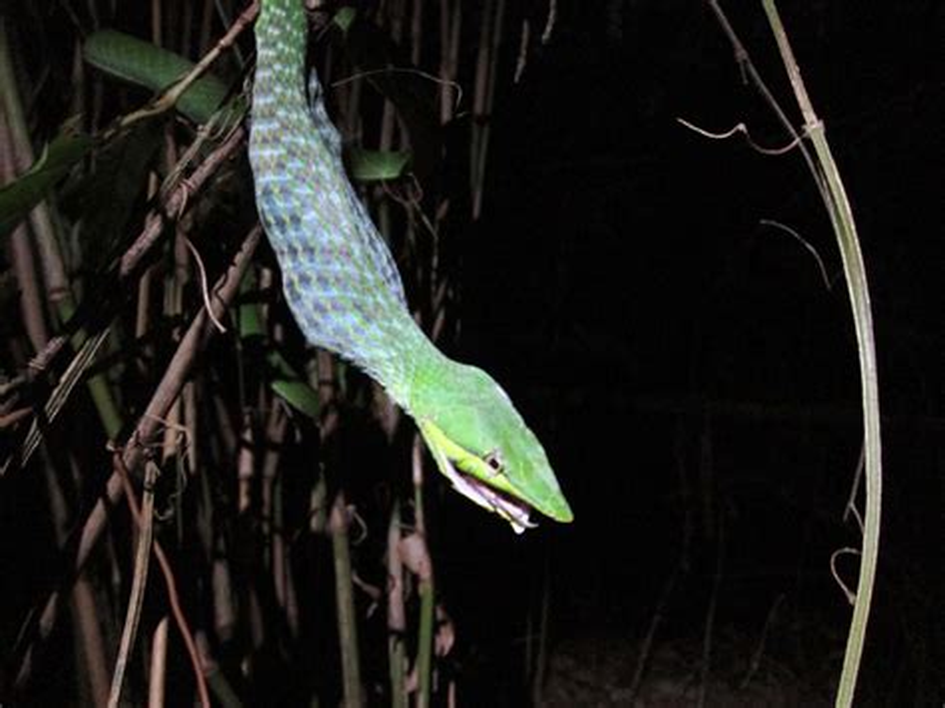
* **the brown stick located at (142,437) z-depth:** 41.9 centimetres.
